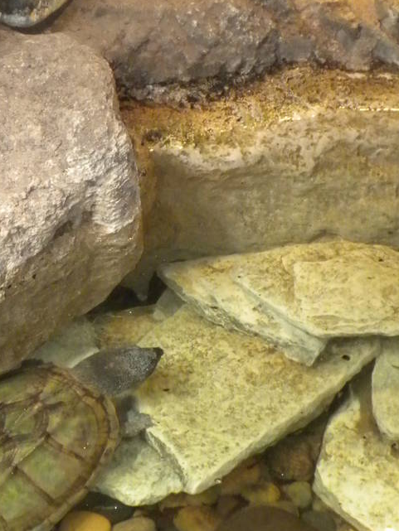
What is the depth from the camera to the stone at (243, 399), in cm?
228.4
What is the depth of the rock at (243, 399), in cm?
228.4
